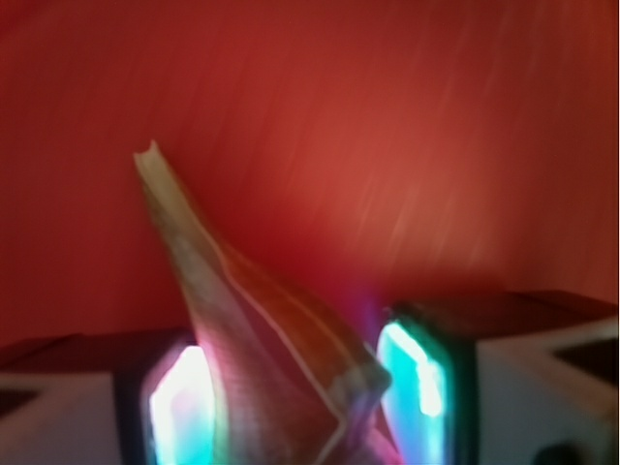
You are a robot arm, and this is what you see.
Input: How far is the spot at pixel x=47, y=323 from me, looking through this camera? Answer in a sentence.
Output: Measured from the camera, the spot at pixel x=47, y=323 is 7.8 cm away.
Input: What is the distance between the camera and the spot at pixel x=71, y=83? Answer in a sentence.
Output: Looking through the camera, the spot at pixel x=71, y=83 is about 7.7 cm away.
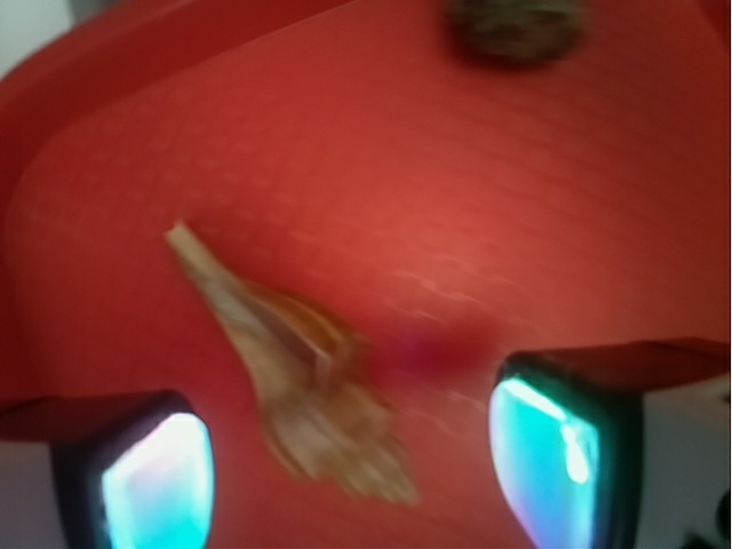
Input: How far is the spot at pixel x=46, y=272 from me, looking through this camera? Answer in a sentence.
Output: Measured from the camera, the spot at pixel x=46, y=272 is 10.1 cm away.
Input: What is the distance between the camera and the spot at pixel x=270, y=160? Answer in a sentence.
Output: Looking through the camera, the spot at pixel x=270, y=160 is about 10.2 cm away.
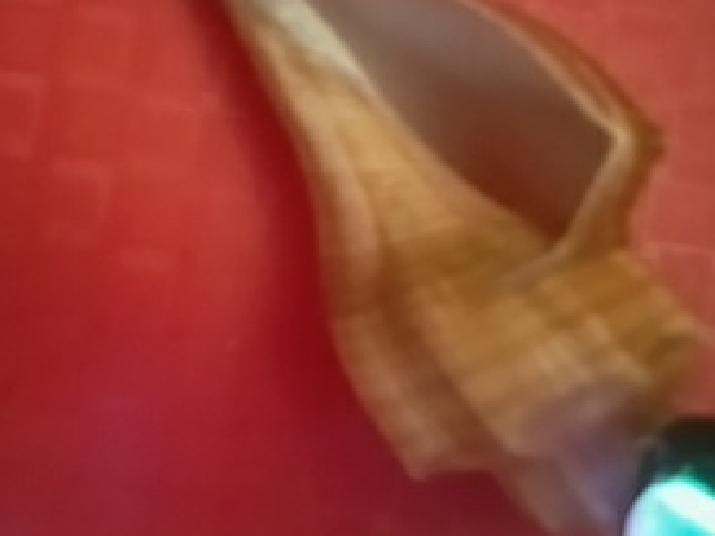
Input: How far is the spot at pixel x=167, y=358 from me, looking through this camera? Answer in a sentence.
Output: Measured from the camera, the spot at pixel x=167, y=358 is 8.6 cm away.
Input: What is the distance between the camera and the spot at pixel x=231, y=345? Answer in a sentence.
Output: Looking through the camera, the spot at pixel x=231, y=345 is about 8.7 cm away.
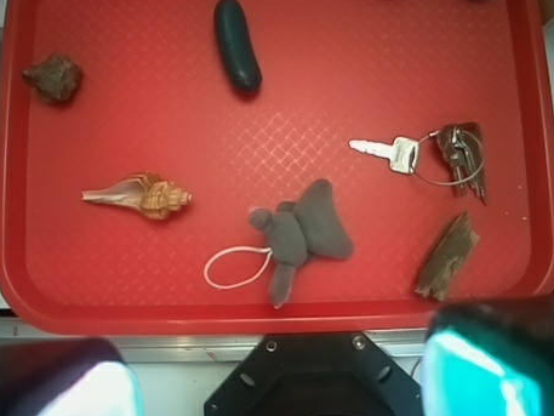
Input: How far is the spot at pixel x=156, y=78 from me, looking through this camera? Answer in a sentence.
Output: Measured from the camera, the spot at pixel x=156, y=78 is 29.2 cm away.
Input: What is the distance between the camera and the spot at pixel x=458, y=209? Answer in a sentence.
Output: Looking through the camera, the spot at pixel x=458, y=209 is about 28.1 cm away.
